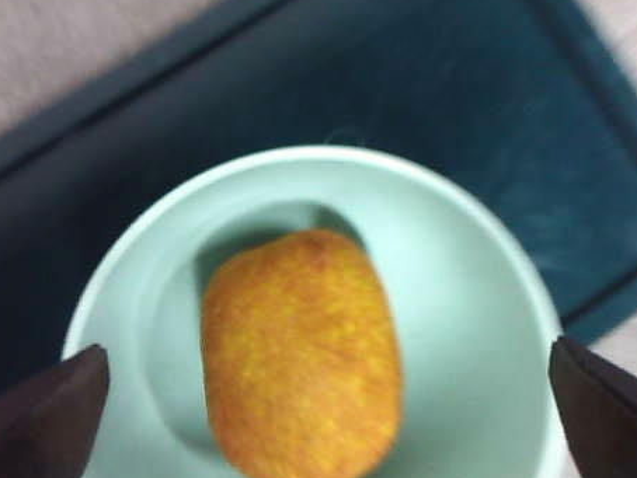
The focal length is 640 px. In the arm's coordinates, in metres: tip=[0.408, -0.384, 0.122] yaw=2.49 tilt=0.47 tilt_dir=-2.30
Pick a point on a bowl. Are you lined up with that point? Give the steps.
Bowl: pixel (469, 471)
Going straight down, the gripper lands at: (329, 337)
Offset right in the picture ≈ 0.038 m
Offset up in the picture ≈ -0.039 m
Picture right, in the arm's axes = (cos(yaw), sin(yaw)) = (cos(2.49), sin(2.49)) = (-0.795, 0.606)
Picture up, in the arm's axes = (-sin(yaw), cos(yaw)) = (-0.606, -0.795)
Move = offset right × picture right + offset up × picture up = 0.038 × (-0.795, 0.606) + (-0.039) × (-0.606, -0.795) = (-0.007, 0.054) m
Goal = tip + move = (0.408, -0.384) + (-0.007, 0.054) = (0.401, -0.330) m
Length of the move = √((-0.007)² + 0.054²) = 0.054 m
Lined up (within 0.02 m)? 0.054 ≥ 0.02, so no
